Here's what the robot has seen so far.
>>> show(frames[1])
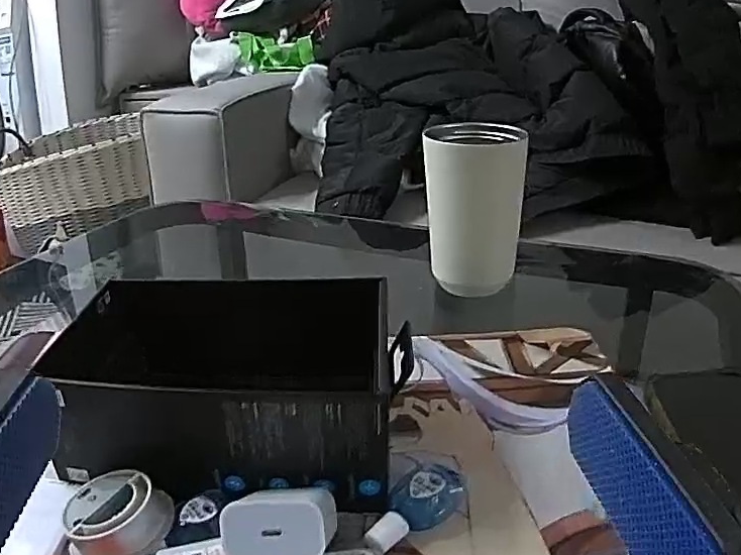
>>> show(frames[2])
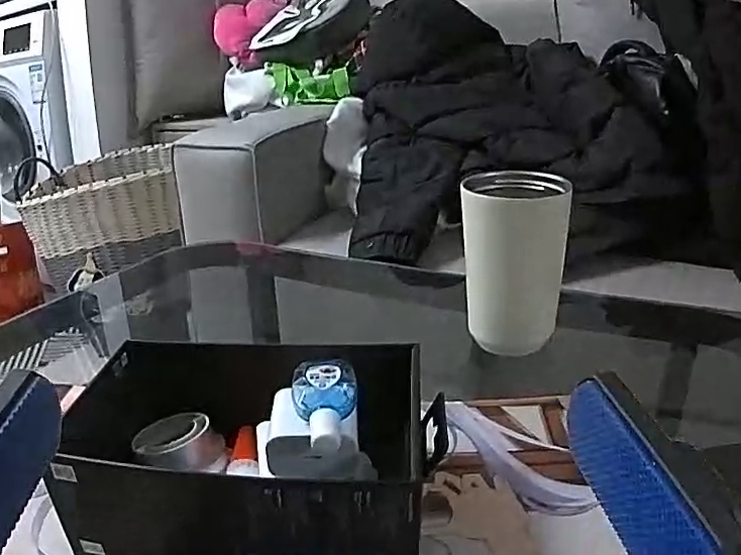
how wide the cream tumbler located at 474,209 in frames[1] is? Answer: It measures about 7.5 cm.
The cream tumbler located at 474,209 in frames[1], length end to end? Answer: I'd say 14.5 cm.
